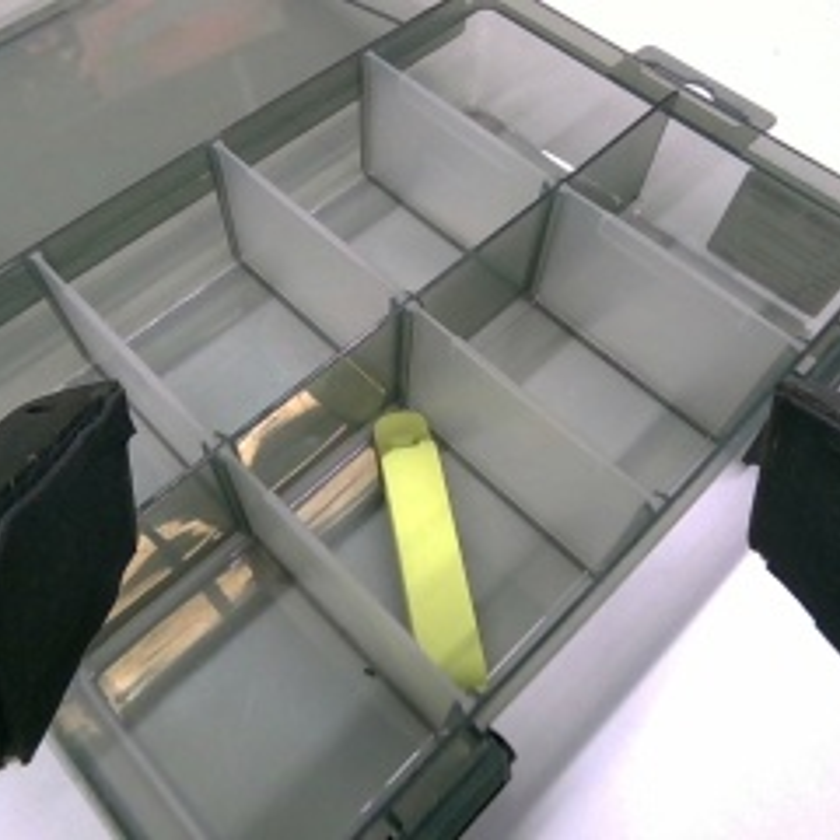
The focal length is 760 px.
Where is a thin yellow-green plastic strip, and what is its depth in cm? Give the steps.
Pixel: (435, 582)
Edges: (400, 557), (455, 546)
Apparent span = sqrt((455 - 400)^2 + (557 - 546)^2) = 56 px
Physical span: about 1.2 cm
Depth = focal length * physical span / apparent span = 760 * 1.2 / 56 = 16.3 cm
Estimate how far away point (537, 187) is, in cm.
17.4
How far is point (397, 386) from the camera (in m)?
0.180
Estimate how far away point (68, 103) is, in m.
0.234
